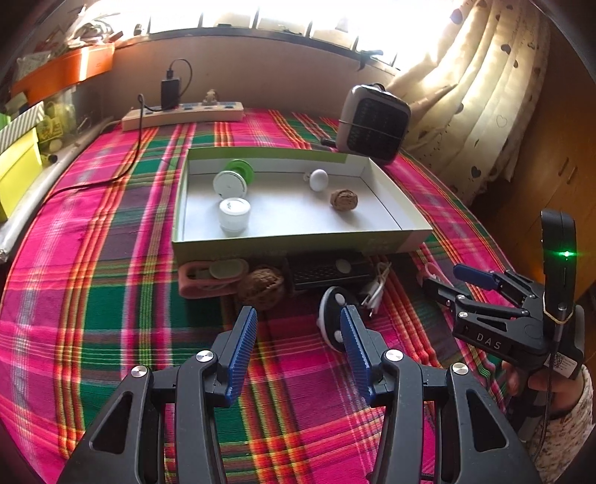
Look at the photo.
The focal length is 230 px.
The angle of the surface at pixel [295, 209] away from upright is 90°.
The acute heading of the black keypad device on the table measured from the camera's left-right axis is 15°.
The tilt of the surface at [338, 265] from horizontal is 3°.
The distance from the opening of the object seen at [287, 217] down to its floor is 34 millimetres.
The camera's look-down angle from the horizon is 45°.
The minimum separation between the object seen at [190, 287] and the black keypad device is 28 millimetres.
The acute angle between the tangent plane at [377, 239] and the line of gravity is 1°.
